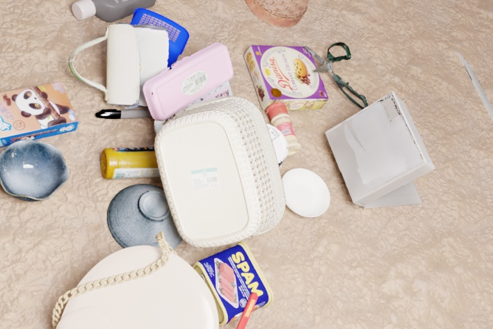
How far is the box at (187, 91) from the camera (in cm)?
117.4
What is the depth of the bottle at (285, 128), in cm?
127.4
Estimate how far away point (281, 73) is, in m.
1.33
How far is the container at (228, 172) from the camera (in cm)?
103.1
